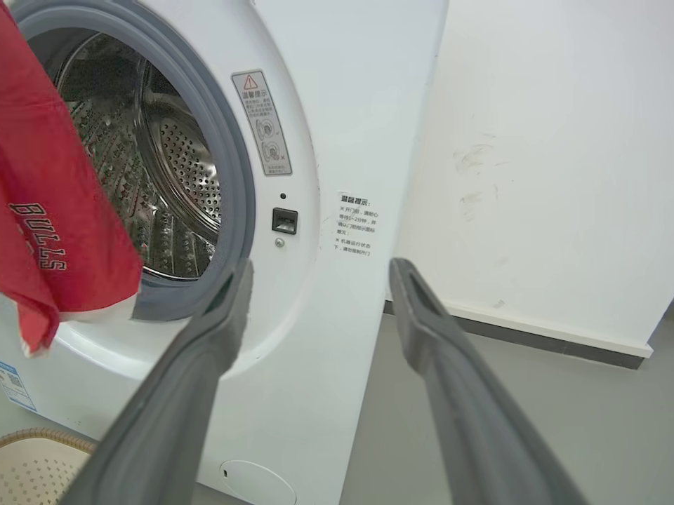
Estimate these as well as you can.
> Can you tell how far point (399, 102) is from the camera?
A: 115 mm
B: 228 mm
B
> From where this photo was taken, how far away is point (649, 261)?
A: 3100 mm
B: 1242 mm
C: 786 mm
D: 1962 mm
C
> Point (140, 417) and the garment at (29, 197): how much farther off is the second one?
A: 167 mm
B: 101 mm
A
